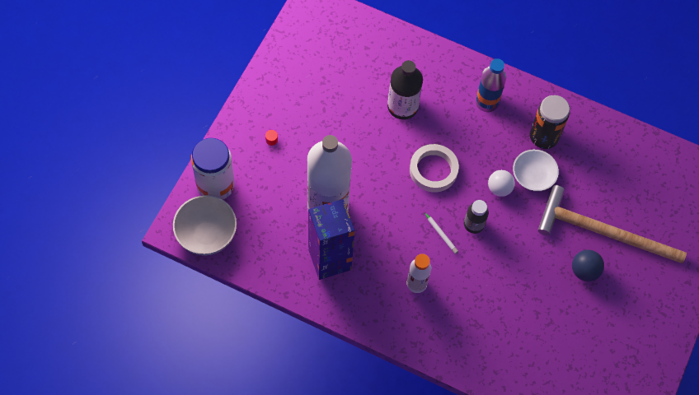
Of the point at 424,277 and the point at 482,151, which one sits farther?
the point at 482,151

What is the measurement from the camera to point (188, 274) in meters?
3.482

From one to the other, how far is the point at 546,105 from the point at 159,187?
1.464 meters

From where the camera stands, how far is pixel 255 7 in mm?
3866

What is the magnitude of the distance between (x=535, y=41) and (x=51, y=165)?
157.1 cm

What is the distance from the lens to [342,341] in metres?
3.412

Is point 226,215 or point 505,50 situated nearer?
point 226,215

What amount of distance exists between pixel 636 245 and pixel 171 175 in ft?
5.201

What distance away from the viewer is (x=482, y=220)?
2.492 m

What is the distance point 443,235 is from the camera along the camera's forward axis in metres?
2.534

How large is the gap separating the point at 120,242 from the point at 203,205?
1.061 metres

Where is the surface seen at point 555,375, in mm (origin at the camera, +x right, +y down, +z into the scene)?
(419, 362, 2425)

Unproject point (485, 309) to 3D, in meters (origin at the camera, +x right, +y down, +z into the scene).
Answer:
(0.283, 0.232, 2.480)

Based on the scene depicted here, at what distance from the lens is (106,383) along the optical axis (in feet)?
10.966

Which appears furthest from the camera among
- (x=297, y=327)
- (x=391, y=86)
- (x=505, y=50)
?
(x=505, y=50)

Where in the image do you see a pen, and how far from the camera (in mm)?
[442, 234], 2536 mm

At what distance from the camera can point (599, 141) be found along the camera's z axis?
2.649 meters

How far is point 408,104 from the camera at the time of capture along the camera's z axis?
2.592m
